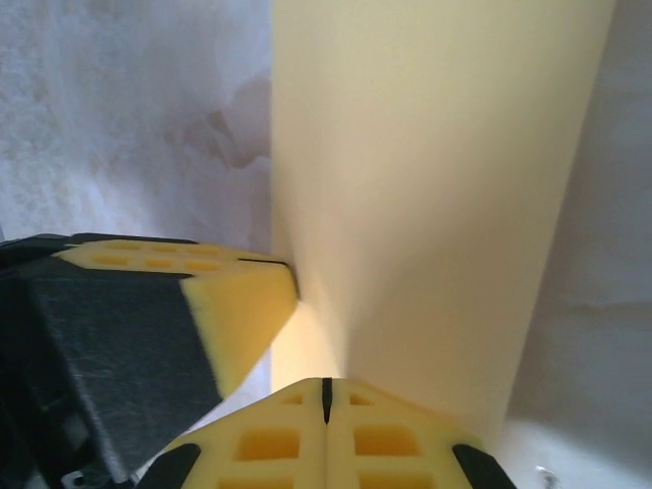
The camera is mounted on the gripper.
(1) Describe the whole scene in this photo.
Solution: Yellow gripper fingers at the bottom of the view point toward a flat, pale yellow sheet or panel. Another yellow-tipped part with a black body reaches in from the left. The surface behind is pale and mottled, with soft shadows across it.
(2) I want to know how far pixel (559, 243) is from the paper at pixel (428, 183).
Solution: 1.2 inches
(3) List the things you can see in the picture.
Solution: Yellow gripper fingers, a black and yellow part on the left, a pale yellow sheet or panel, and a pale mottled surface.
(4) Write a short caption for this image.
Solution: Yellow gripper fingers near a pale yellow sheet
